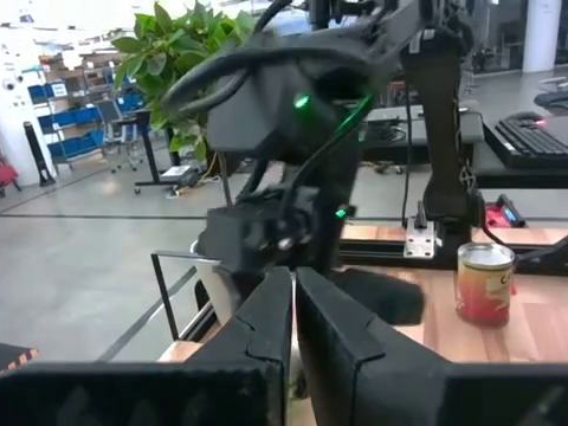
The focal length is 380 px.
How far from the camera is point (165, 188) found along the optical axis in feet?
15.55

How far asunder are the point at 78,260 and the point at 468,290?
10.490 feet

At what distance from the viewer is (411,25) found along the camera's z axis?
0.33 metres

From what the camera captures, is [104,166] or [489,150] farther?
[104,166]

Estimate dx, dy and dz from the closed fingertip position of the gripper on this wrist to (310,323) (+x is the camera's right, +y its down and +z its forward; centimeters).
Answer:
(0.3, 0.4, -2.7)

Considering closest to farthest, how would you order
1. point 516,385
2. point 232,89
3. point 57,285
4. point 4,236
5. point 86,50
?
point 516,385 → point 232,89 → point 57,285 → point 4,236 → point 86,50

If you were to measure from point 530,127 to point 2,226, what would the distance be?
4.96 m

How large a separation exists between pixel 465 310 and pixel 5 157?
641.1 cm

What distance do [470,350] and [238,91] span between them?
1.485 ft

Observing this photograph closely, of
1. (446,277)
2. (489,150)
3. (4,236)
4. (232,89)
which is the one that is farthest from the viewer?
(4,236)

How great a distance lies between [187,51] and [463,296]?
480mm

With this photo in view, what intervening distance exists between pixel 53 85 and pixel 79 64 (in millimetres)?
497

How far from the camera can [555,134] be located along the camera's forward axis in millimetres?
1083

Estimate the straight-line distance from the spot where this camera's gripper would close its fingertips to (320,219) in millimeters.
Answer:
162

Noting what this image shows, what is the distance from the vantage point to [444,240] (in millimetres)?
699

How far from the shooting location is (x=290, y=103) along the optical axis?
0.22 metres

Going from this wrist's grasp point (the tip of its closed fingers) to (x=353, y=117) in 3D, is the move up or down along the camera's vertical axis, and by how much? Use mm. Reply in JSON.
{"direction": "up", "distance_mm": 86}

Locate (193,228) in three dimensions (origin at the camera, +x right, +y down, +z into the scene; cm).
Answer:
(-81.7, 14.4, 339.9)

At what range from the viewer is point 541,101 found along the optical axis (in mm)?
4518

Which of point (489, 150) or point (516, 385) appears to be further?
point (489, 150)

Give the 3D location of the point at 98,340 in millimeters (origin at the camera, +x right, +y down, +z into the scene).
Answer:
(-1032, 708, 2050)

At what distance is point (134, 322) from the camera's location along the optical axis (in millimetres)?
2163

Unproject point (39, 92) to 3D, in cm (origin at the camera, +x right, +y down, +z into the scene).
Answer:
(-356.8, -175.6, 533.2)

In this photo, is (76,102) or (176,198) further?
(76,102)

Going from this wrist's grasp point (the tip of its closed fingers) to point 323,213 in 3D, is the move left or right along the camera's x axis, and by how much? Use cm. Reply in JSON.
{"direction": "right", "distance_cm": 2.5}

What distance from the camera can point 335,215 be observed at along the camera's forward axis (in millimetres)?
277

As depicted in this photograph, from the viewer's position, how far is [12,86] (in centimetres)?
508.2
